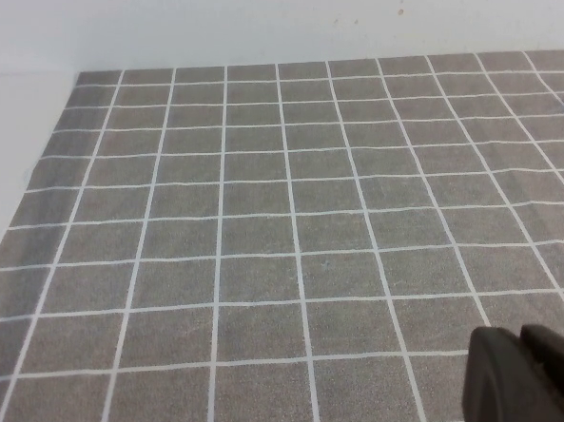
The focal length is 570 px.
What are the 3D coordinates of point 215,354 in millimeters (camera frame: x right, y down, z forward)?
(-34, 72, 289)

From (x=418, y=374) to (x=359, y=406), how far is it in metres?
0.036

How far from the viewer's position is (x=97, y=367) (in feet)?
0.928

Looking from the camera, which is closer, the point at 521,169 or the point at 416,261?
the point at 416,261

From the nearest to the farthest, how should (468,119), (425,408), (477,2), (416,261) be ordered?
1. (425,408)
2. (416,261)
3. (468,119)
4. (477,2)

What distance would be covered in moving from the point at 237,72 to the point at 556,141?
0.287 meters

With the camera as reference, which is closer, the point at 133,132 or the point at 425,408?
the point at 425,408

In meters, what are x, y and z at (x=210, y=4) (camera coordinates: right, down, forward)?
(-0.064, -0.186, 0.523)

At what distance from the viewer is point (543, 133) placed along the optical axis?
470 mm

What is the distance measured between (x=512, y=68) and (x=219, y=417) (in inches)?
17.96

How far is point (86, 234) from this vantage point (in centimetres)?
36.2

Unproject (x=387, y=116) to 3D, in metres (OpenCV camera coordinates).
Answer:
(0.089, -0.080, 0.487)

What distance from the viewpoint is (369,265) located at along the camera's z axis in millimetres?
341

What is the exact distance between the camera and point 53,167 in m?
0.421

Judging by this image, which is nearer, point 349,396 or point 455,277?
point 349,396

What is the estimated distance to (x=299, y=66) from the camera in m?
0.564

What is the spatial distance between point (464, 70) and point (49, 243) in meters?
0.408

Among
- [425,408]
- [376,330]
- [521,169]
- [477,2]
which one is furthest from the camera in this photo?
[477,2]

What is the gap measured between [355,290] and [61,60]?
1.236 ft

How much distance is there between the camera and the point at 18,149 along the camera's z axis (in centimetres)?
44.1

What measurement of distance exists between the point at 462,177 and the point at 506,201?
3.7 cm

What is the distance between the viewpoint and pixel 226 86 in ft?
1.743

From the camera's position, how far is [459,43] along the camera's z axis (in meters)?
0.577
